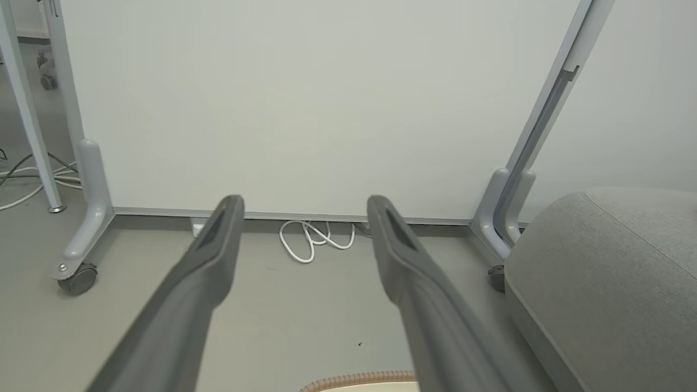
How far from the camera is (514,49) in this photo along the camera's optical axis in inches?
26.97

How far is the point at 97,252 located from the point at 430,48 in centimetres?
83.2

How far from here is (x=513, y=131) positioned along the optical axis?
0.80 meters

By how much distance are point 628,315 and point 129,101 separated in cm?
87.1

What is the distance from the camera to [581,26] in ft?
2.27

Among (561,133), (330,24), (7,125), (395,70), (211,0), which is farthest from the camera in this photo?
(7,125)

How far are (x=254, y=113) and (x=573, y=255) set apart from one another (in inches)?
24.23

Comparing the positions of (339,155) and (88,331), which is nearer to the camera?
(88,331)

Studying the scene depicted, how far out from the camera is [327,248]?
2.757ft

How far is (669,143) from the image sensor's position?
2.978 feet

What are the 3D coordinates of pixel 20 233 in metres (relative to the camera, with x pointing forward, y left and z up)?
(0.671, 0.758, -0.089)

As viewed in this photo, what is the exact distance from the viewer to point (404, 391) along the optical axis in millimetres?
443

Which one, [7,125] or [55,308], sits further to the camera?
[7,125]

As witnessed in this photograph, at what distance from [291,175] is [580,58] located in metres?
0.68

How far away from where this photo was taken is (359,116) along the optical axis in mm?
699

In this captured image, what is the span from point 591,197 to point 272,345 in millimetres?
610

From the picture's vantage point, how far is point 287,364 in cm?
57.3

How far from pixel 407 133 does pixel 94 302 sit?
72.4cm

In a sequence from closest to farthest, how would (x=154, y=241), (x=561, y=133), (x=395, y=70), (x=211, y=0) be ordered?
(x=211, y=0), (x=395, y=70), (x=154, y=241), (x=561, y=133)

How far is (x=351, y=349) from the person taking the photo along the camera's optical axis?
62.4 cm

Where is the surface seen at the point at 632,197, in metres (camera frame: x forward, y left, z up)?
(0.568, -0.464, -0.001)

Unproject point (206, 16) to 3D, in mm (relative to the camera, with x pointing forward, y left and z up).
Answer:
(534, 247, 314)

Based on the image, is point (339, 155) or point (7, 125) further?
point (7, 125)
